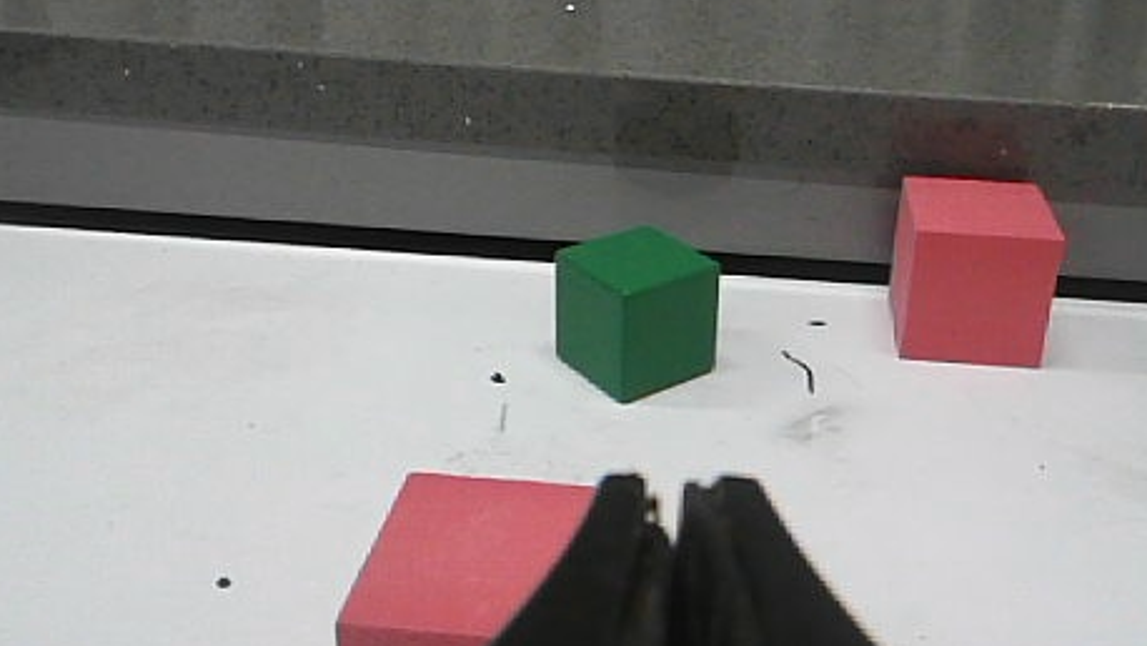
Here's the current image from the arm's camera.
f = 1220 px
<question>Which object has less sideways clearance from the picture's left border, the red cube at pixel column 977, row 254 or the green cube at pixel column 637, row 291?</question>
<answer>The green cube</answer>
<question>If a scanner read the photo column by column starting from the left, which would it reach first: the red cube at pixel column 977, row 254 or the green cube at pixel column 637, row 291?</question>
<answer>The green cube</answer>
